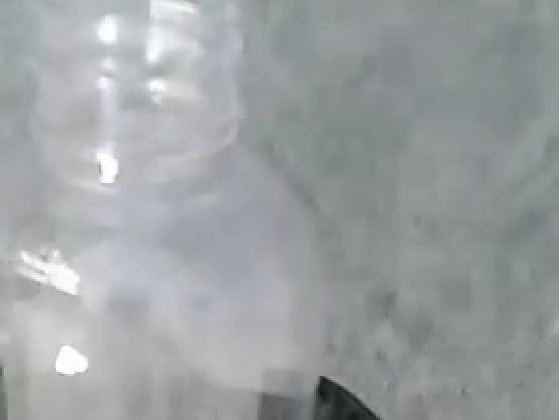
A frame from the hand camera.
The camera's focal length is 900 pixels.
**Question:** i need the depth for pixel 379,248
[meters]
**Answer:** About 0.168 meters.

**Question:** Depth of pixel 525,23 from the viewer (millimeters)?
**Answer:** About 160 millimeters.

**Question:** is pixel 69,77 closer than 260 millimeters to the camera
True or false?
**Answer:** True.

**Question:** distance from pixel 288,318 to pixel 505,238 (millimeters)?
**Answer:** About 44 millimeters.

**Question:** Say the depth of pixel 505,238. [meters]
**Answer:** About 0.171 meters.

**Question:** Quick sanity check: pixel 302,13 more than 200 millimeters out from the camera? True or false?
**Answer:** False.

